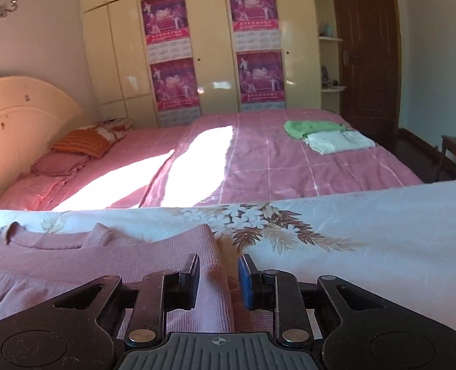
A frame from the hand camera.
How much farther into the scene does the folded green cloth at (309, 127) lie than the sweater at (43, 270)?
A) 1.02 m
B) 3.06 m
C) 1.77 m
A
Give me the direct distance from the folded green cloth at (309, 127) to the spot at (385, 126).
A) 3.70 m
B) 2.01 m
B
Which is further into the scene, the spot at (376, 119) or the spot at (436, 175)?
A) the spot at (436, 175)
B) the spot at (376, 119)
B
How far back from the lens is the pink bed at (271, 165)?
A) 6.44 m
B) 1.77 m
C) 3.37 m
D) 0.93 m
D
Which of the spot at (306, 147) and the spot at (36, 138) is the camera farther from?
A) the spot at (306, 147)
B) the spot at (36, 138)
B
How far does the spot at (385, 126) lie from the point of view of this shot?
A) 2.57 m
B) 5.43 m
A
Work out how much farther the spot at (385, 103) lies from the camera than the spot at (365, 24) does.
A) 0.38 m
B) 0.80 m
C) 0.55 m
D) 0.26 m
A
